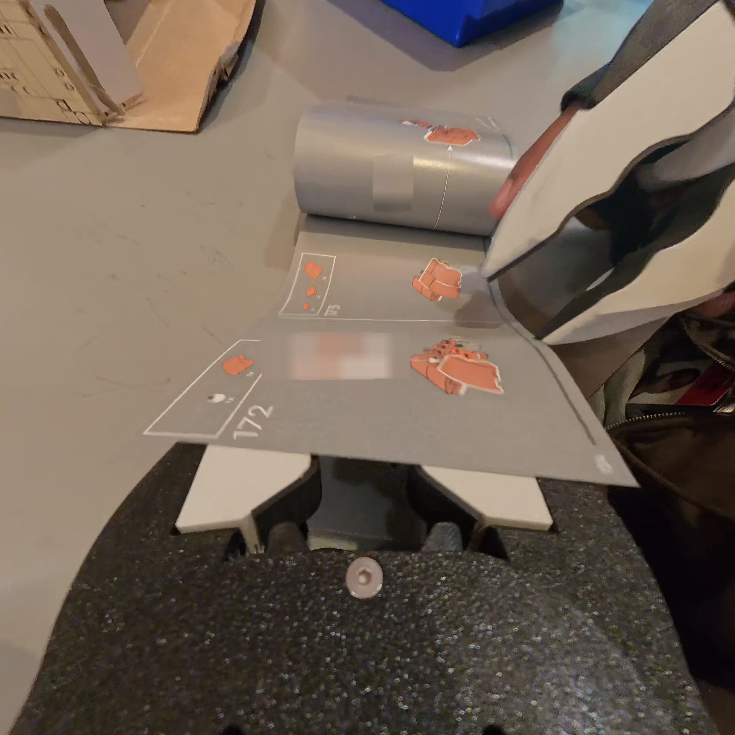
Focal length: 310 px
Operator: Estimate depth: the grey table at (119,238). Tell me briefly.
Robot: The distance between the lens and the grey table at (119,238) is 8.0 in.
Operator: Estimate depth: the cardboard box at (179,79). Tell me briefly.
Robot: The distance between the lens and the cardboard box at (179,79) is 10.5 in.
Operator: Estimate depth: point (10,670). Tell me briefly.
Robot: The distance between the lens and point (10,670) is 4.8 in.
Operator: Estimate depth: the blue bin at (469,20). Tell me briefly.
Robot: The distance between the lens and the blue bin at (469,20) is 11.3 in.
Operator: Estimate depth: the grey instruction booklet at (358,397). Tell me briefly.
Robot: The distance between the lens and the grey instruction booklet at (358,397) is 3.6 in.
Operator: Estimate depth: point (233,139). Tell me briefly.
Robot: The distance between the lens and point (233,139) is 9.6 in.
